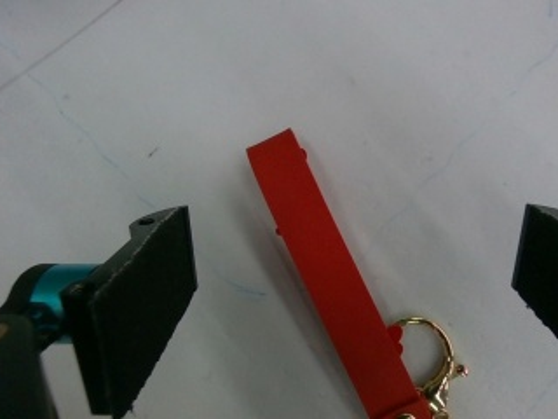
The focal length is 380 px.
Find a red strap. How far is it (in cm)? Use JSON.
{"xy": [307, 227], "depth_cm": 11.3}
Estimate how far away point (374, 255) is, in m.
0.124
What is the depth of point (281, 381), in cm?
11.6
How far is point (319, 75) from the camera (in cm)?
13.7
